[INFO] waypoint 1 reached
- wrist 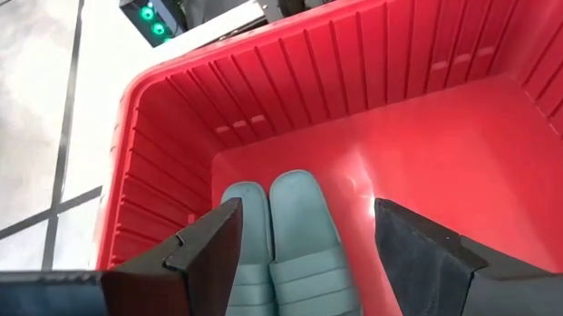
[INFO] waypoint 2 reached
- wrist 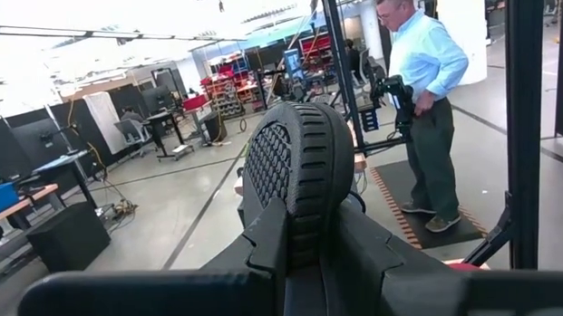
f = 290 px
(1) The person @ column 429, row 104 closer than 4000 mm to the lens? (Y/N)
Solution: Y
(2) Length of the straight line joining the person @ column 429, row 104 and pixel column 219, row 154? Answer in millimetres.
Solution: 4348
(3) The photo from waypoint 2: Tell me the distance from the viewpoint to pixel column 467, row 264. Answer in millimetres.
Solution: 554
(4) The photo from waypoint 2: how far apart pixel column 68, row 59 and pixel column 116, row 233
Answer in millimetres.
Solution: 3275
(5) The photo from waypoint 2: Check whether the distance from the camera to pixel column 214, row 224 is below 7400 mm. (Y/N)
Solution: Y
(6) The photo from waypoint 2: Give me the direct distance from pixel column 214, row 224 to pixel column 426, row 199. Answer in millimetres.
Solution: 2102
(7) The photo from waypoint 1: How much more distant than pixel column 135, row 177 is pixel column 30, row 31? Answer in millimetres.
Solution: 2832
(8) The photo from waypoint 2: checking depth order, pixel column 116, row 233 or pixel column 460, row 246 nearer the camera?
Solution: pixel column 460, row 246
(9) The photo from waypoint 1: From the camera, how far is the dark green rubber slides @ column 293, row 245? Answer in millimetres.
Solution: 385
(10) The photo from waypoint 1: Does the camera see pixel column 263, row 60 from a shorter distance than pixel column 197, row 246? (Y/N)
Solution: N
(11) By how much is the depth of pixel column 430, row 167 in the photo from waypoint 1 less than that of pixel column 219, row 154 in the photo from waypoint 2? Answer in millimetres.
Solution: 5100
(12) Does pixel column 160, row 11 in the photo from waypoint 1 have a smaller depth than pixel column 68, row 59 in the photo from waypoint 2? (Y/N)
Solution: Y
